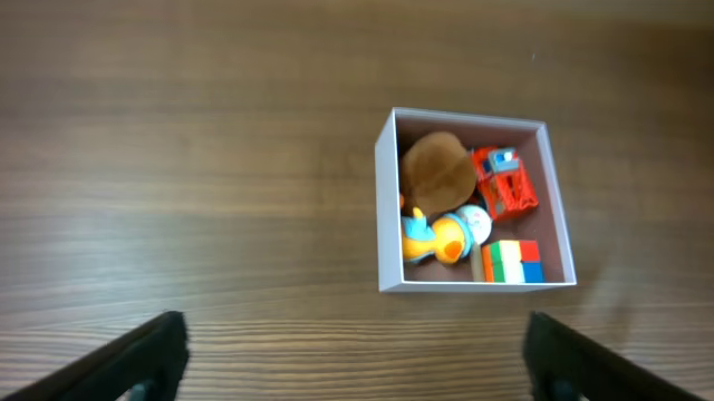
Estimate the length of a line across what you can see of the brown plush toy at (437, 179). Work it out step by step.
Real span ≈ 8.8 cm
Endpoints: (421, 138), (449, 208)
Span in pixels = √((449 − 421)² + (208 − 138)²) = 75 px
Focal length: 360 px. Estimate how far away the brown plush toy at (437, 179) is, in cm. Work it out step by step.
Depth = focal length × real span ÷ span in pixels = 360 × 8.8 ÷ 75 = 42.2 cm
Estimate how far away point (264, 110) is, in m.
0.474
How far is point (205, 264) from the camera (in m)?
0.400
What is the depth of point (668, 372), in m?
0.455
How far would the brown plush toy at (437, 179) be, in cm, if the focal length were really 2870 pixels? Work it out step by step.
Depth = focal length × real span ÷ span in pixels = 2870 × 8.8 ÷ 75 = 336.7 cm
